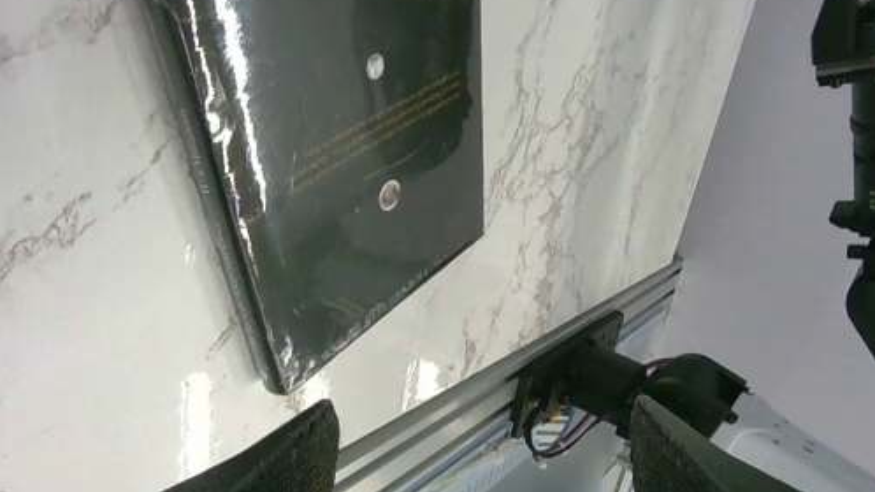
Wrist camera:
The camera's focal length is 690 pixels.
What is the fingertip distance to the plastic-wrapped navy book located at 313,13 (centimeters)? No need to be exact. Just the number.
16
